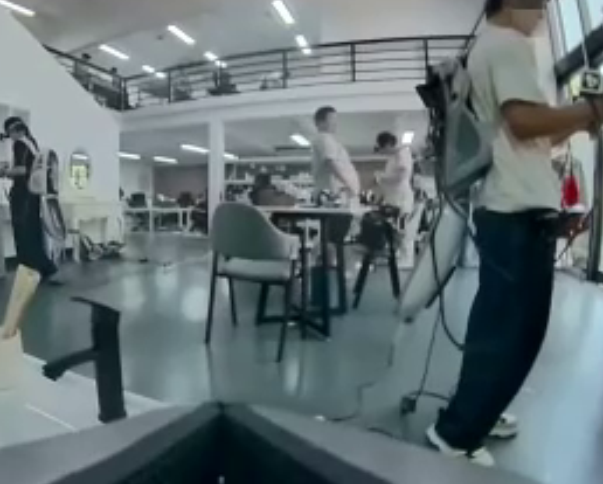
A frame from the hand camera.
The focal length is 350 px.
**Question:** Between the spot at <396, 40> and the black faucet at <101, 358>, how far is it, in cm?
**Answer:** 694.3 cm

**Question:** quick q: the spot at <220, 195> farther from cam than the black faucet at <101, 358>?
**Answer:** Yes.

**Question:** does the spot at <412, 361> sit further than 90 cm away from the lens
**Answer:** Yes.

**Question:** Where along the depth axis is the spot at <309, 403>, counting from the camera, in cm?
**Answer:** Around 138.8 cm.

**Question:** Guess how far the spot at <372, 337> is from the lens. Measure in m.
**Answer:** 2.145 m or so.

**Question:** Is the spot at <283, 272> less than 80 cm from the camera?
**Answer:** No.

